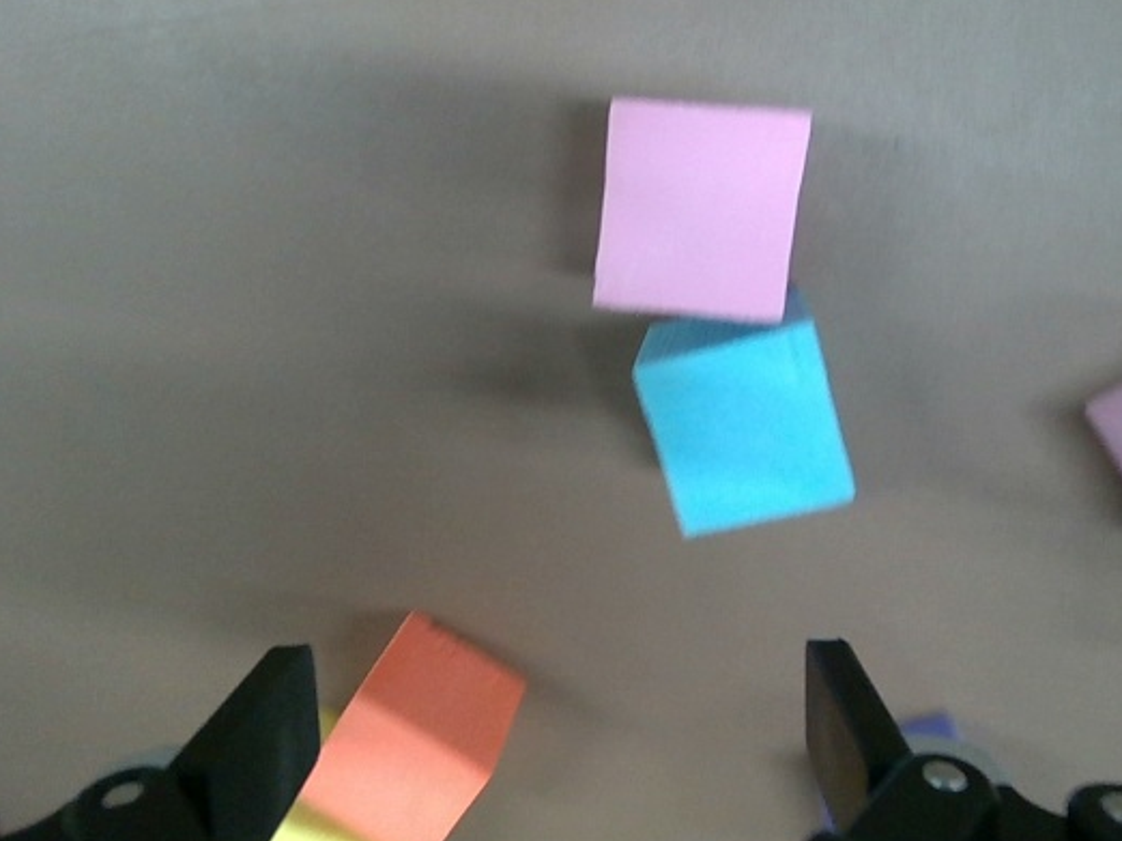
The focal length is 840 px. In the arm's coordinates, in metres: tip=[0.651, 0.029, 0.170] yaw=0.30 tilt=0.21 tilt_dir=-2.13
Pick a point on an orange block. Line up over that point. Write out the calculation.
Orange block: pixel (409, 756)
Spot straight below the gripper: (655, 393)
Gap right in the picture ≈ -0.090 m
Gap up in the picture ≈ -0.130 m
Picture right, in the arm's axes = (cos(yaw), sin(yaw)) = (cos(0.30), sin(0.30)) = (0.955, 0.296)
Picture up, in the arm's axes = (-sin(yaw), cos(yaw)) = (-0.296, 0.955)
Move = gap right × picture right + gap up × picture up = -0.090 × (0.955, 0.296) + (-0.130) × (-0.296, 0.955) = (-0.047, -0.151) m
New position = tip + move = (0.651, 0.029) + (-0.047, -0.151) = (0.604, -0.122) m
Distance to move = √((-0.047)² + (-0.151)²) = 0.158 m
Lined up before the move (within 0.02 m)? 0.158 ≥ 0.02, so no
